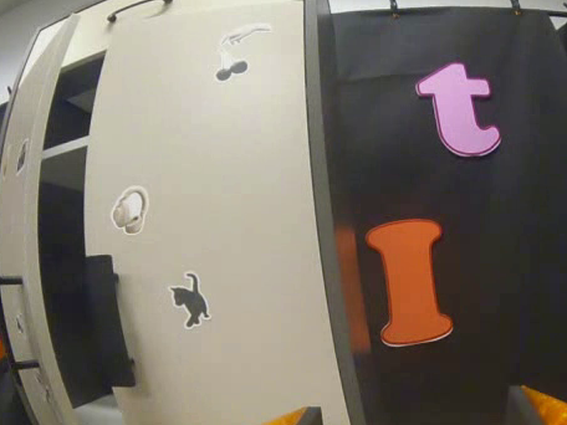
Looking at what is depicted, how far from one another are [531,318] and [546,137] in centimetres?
51.9

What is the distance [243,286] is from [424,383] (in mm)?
620

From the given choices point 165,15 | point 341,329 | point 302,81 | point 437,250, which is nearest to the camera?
point 341,329

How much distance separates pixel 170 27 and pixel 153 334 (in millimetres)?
451

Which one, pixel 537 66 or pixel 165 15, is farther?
pixel 537 66

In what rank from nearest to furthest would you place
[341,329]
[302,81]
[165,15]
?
[341,329] → [302,81] → [165,15]

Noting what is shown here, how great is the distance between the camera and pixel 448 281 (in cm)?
81.0

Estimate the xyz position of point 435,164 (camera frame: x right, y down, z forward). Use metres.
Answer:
(0.347, -0.130, 0.866)

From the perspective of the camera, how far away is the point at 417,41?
948 mm

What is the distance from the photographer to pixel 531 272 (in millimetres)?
765

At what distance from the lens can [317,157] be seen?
420 millimetres

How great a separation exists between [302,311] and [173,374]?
0.588 feet

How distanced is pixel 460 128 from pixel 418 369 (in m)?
0.66

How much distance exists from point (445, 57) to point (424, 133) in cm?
26.9

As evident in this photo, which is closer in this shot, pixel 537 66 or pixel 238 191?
pixel 238 191

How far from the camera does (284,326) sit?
0.40 m

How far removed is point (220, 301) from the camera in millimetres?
413

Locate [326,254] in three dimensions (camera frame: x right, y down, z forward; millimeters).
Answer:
(43, 48, 402)

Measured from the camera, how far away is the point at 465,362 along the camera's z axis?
2.530 ft

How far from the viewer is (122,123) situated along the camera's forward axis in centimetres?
48.5

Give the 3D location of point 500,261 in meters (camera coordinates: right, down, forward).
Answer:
(0.482, 0.125, 0.790)

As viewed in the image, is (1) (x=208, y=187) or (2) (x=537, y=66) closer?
(1) (x=208, y=187)

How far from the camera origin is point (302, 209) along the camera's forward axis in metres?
0.41
